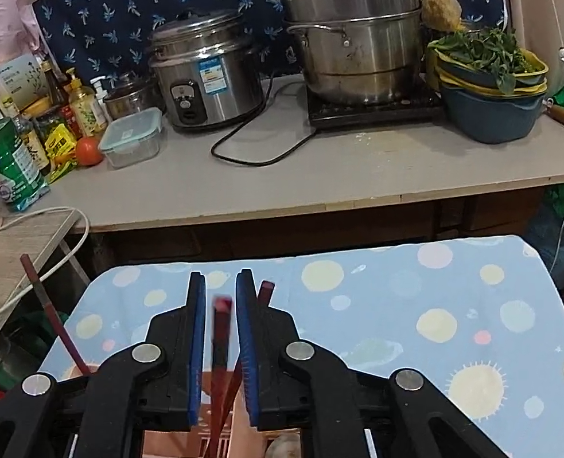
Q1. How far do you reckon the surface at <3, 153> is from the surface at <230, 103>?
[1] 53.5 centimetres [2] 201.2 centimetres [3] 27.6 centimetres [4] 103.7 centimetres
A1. [1]

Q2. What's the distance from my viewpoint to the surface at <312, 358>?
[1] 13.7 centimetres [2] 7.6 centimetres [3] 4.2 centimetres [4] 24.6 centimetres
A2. [2]

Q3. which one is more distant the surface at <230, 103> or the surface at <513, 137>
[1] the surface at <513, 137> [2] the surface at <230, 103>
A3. [2]

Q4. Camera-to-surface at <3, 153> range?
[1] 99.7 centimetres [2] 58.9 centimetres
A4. [2]

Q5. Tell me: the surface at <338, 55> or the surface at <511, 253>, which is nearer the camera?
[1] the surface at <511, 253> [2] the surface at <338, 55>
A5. [1]

